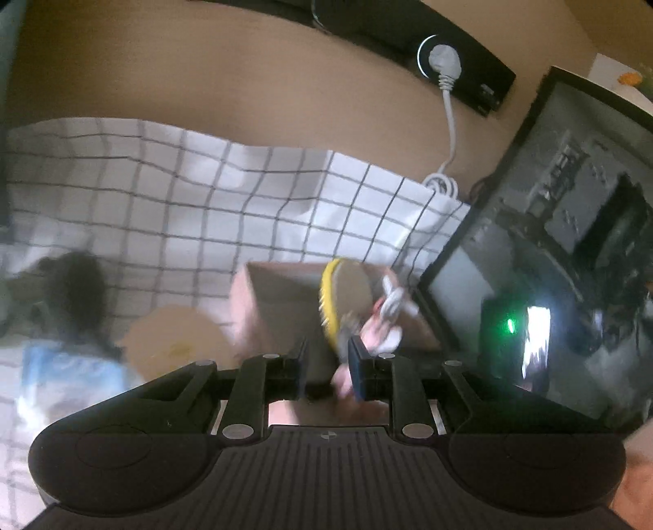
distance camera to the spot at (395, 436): 61 mm
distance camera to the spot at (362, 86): 314 mm
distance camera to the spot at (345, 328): 291 mm
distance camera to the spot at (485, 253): 377 mm
